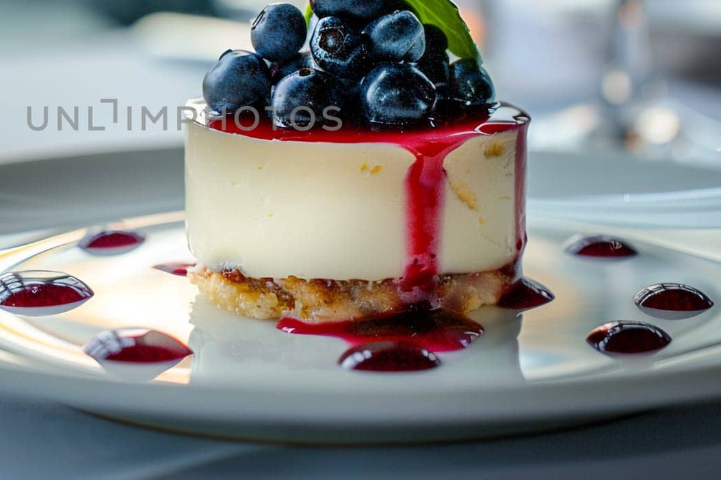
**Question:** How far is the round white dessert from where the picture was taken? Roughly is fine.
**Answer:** 38 cm

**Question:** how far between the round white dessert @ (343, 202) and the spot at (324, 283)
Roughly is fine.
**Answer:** 2 cm

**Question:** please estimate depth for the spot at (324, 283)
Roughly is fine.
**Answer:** 38 cm

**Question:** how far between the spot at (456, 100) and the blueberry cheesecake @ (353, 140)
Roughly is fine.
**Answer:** 3 cm

